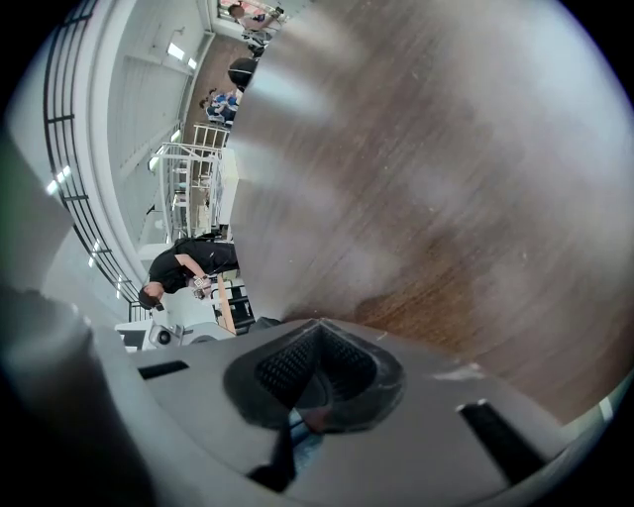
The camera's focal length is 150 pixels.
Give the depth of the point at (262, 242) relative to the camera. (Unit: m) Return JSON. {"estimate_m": 0.253}
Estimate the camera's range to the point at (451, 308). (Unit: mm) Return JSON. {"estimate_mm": 65}
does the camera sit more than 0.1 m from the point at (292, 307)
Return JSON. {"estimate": true}
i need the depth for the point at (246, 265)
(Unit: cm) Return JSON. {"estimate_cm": 33.7}
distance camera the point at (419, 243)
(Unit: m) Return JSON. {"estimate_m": 0.079}
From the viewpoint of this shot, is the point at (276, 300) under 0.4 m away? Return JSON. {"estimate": true}
